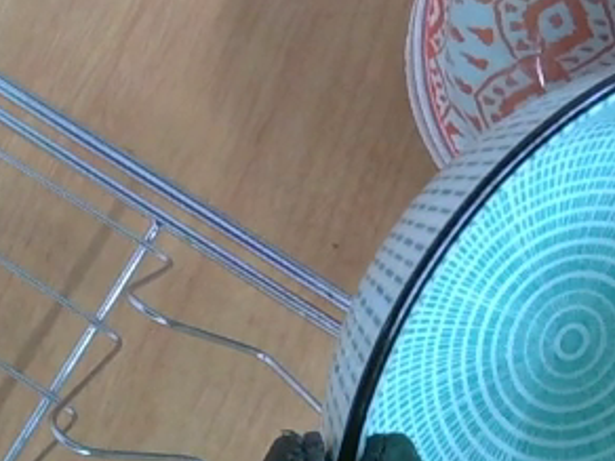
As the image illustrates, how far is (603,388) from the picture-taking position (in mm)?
149

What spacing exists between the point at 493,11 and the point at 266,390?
15.8 cm

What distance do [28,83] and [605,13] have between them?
0.673 feet

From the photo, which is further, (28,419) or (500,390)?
(28,419)

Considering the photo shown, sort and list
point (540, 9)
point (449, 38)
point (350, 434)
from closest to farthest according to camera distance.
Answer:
point (350, 434), point (449, 38), point (540, 9)

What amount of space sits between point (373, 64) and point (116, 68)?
96 mm

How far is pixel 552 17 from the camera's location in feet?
0.83

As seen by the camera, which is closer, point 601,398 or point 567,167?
point 567,167

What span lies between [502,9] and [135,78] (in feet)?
0.45

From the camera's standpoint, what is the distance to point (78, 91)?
0.31 meters

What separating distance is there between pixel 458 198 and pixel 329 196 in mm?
217

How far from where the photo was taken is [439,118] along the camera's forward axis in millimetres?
221

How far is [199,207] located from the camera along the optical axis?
1.010ft

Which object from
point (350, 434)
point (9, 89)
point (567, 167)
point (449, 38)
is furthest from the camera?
point (9, 89)

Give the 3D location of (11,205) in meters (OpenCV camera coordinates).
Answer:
(-0.109, -0.010, 0.308)

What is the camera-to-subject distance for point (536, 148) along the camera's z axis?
9.1 cm

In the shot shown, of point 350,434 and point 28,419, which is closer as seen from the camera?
point 350,434

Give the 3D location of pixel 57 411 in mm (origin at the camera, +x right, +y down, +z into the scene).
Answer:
(-91, 66, 308)

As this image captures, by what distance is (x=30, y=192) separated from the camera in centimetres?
30.8

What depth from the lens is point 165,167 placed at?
0.31 meters

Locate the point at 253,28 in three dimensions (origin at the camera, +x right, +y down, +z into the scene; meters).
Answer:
(-0.020, -0.076, 0.307)

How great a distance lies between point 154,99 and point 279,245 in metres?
0.07

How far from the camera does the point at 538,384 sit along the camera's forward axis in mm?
147
